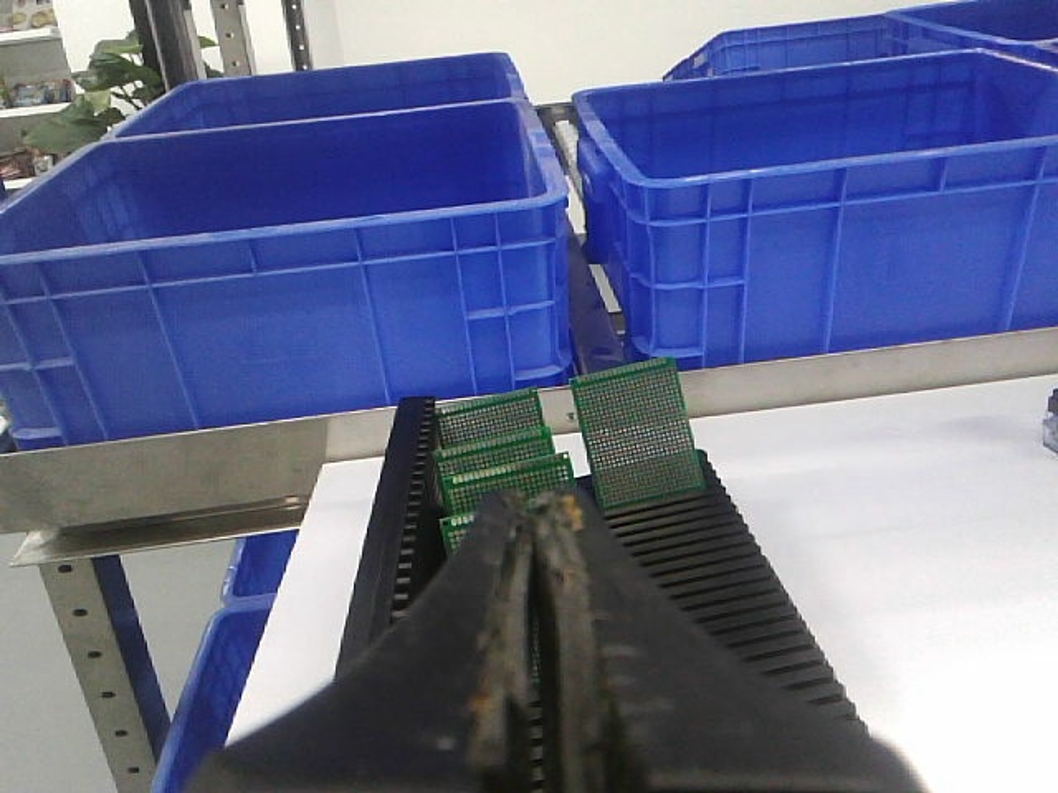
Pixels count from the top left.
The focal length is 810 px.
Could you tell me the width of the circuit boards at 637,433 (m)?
0.058 metres
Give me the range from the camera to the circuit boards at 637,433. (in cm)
44.5 centimetres
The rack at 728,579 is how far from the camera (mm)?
372 millimetres
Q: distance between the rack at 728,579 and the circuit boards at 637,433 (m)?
0.100 metres
